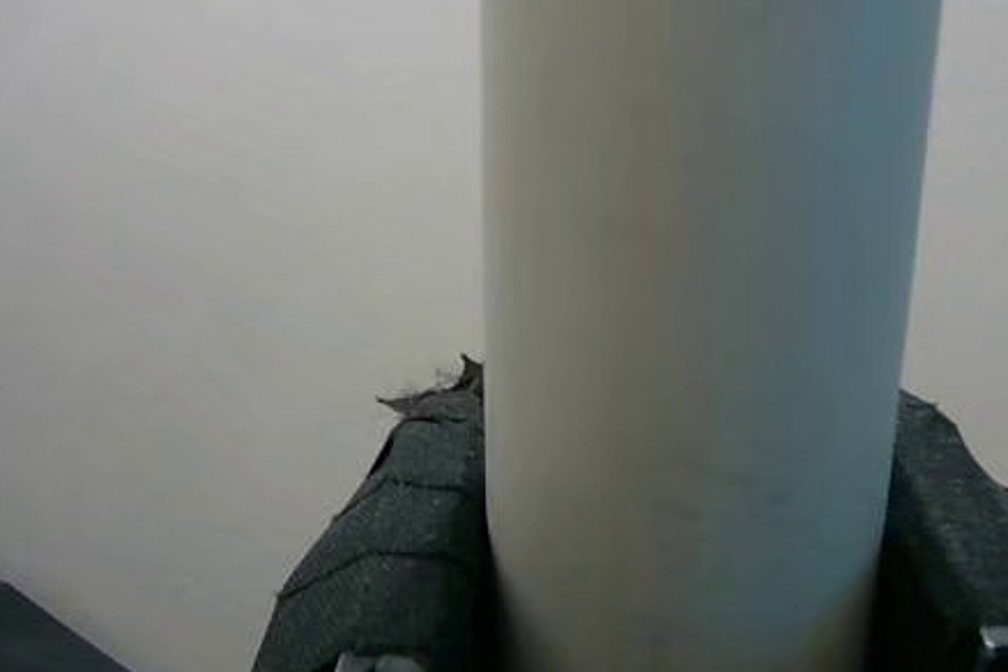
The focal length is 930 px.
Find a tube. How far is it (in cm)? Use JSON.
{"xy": [716, 291], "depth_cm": 5.8}
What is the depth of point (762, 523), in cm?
6.2
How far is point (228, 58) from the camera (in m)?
0.619
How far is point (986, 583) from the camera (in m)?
0.061
